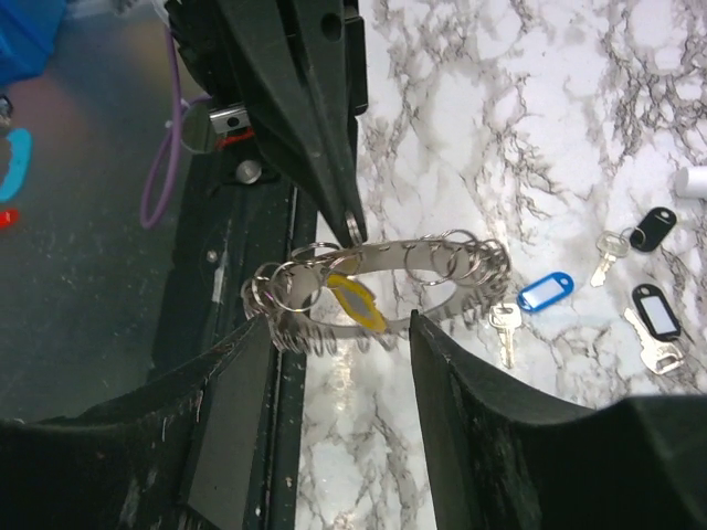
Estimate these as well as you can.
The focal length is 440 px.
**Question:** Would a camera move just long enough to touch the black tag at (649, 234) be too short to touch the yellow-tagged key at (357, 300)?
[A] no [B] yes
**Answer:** [A] no

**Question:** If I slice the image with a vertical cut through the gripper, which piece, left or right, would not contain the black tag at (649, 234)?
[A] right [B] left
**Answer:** [B] left

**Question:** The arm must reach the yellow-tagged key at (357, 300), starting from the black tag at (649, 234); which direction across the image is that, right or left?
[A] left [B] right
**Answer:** [A] left

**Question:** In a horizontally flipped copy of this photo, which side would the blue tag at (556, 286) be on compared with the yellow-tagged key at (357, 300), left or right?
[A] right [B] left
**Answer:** [B] left

